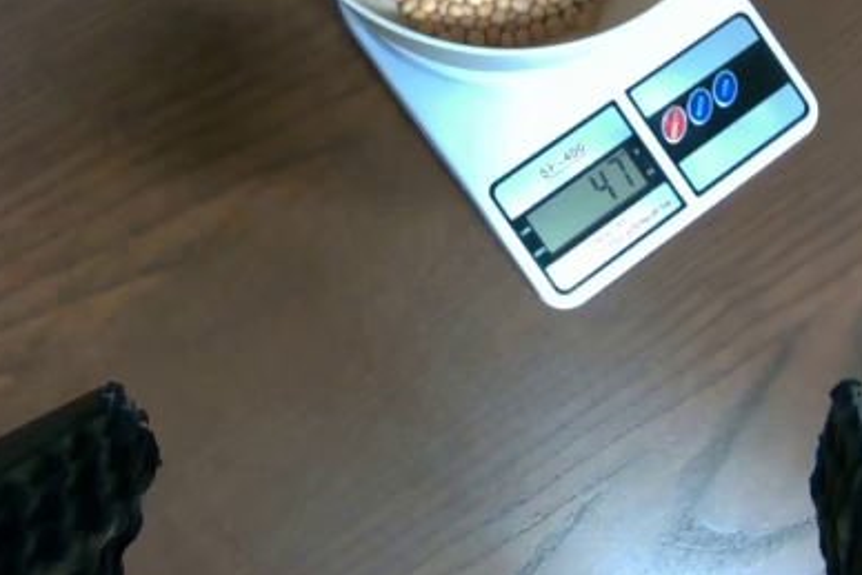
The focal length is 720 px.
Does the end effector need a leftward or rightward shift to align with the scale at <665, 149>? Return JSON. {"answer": "right"}
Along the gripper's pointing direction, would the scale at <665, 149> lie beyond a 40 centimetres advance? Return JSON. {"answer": false}
